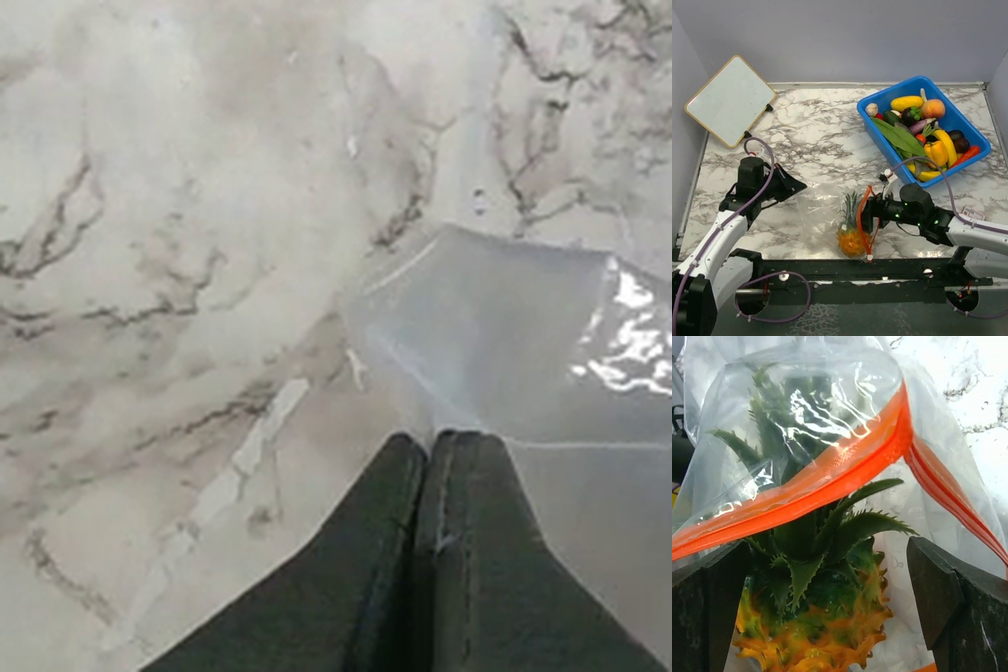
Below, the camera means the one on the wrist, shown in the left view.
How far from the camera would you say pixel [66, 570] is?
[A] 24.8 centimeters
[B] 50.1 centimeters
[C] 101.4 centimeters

[A] 24.8 centimeters

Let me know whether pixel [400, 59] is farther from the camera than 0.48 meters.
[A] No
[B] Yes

[A] No

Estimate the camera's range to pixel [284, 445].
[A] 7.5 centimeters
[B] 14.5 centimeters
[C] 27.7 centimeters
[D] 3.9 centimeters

[C] 27.7 centimeters

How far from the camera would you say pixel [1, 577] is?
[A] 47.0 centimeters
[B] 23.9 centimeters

[B] 23.9 centimeters

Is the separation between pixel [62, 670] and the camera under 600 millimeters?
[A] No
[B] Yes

[B] Yes

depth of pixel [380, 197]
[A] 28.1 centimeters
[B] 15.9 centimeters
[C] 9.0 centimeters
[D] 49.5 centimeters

[A] 28.1 centimeters

